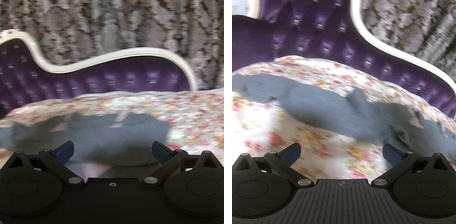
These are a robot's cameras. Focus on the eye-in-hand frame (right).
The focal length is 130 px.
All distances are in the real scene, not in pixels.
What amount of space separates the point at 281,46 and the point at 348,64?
291 mm

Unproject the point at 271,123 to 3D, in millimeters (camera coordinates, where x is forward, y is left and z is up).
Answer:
(180, 115, -19)

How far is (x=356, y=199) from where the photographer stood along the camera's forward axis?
4.8 cm

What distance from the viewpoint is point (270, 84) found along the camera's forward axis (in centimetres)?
22.6

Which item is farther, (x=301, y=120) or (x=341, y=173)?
(x=301, y=120)

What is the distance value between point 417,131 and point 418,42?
440 millimetres

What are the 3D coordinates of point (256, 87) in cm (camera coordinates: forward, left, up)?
(20.9, 17.4, 4.9)

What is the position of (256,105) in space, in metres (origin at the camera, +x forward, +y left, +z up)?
(0.192, 0.158, 0.014)

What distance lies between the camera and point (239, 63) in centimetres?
25.3

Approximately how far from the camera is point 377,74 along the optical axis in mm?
539

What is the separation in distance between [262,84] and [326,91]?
14.3 centimetres

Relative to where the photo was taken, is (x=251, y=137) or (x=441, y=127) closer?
(x=251, y=137)

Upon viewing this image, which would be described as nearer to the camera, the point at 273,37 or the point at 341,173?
the point at 341,173

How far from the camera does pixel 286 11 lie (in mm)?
332

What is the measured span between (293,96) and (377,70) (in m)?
0.420

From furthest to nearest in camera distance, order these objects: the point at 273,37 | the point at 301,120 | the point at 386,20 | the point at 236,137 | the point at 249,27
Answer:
the point at 386,20
the point at 273,37
the point at 249,27
the point at 301,120
the point at 236,137

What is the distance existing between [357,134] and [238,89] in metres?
0.255

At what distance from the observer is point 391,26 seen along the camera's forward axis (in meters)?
0.455

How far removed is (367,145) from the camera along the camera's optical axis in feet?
0.705

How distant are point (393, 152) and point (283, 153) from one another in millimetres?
96

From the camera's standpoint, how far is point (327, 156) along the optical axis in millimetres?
174

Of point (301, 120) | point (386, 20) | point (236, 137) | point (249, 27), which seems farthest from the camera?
point (386, 20)

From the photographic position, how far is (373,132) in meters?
0.231
